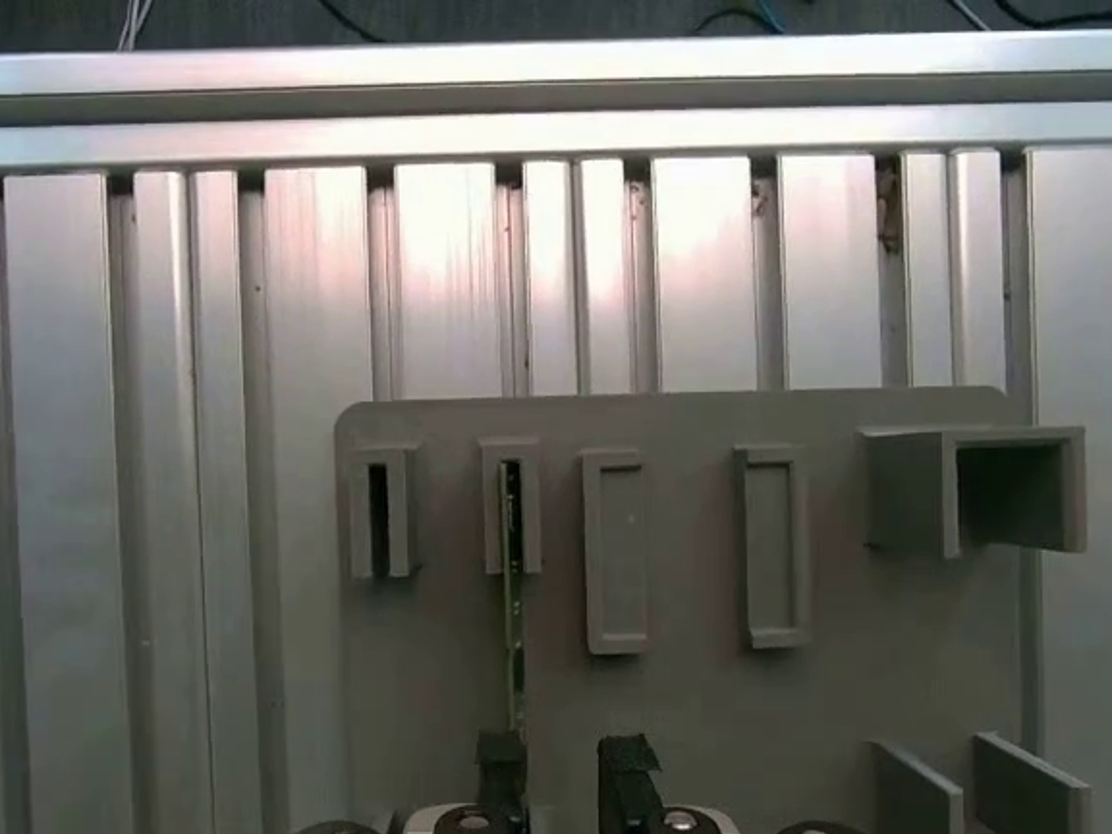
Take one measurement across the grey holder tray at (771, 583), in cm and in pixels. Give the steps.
Real size ≈ 20.5 cm
Opposite edges: (346, 666), (1018, 648)
Size in the image = √((1018 − 346)² + (666 − 648)²) = 672 px
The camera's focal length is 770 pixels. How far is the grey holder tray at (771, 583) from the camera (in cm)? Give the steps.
Depth = focal length × real size ÷ size in the image = 770 × 20.5 ÷ 672 = 23.5 cm
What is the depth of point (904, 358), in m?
0.240
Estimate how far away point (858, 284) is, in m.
0.238
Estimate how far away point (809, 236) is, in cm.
23.8
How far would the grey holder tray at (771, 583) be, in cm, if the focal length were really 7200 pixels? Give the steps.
Depth = focal length × real size ÷ size in the image = 7200 × 20.5 ÷ 672 = 219.6 cm
